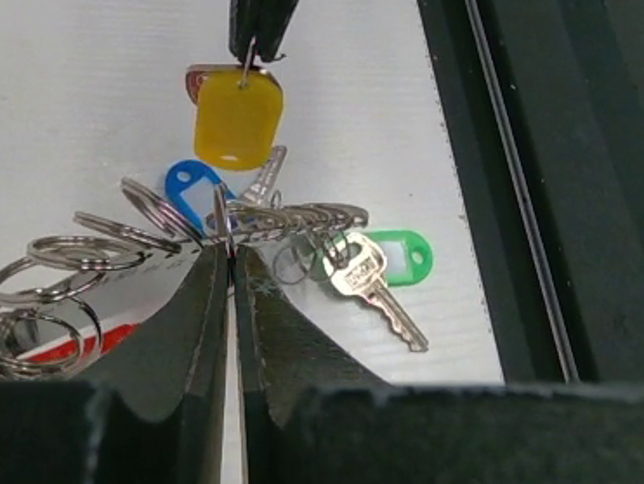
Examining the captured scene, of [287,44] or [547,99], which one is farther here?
[547,99]

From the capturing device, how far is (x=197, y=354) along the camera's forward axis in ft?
0.29

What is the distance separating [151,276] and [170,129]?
0.06 m

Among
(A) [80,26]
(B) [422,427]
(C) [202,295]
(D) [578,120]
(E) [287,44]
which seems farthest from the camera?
(D) [578,120]

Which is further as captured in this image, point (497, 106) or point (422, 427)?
point (497, 106)

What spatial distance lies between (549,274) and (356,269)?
8.7 cm

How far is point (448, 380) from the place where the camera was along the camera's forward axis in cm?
27.1

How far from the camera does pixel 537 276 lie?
30.3 centimetres

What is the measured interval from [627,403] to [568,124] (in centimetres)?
31.3

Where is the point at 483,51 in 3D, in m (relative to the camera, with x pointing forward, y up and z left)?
(0.338, 0.094, -0.078)

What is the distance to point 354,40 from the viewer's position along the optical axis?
1.040ft

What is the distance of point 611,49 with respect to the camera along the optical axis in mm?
347

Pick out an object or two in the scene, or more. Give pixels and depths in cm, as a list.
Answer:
- blue key [179, 189]: 26.9 cm
- green key [382, 264]: 27.9 cm
- yellow key [236, 118]: 17.5 cm

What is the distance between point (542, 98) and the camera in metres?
0.33

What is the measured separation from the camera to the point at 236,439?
0.24m

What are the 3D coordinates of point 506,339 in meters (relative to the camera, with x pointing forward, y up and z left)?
(0.286, -0.038, -0.072)

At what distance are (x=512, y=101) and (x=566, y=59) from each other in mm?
39

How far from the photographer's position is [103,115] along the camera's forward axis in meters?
0.27
